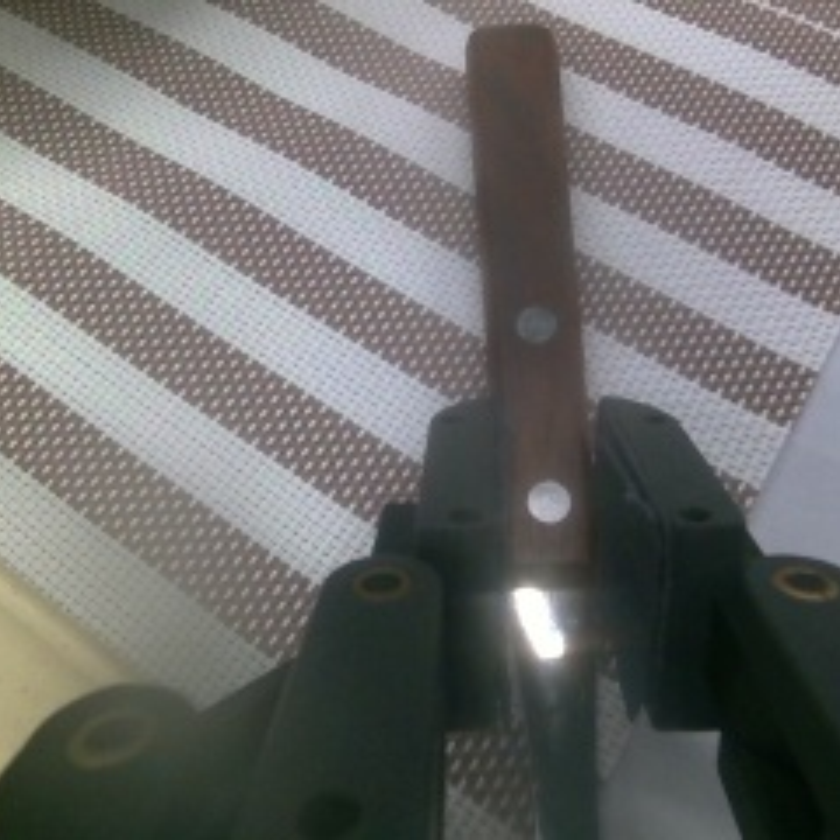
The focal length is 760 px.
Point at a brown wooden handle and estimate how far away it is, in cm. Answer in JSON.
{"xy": [533, 313], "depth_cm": 9.4}
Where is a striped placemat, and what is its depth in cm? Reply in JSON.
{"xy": [110, 271], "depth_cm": 12.6}
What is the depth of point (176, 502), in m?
0.11
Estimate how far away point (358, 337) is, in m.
0.12
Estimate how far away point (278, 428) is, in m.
0.12
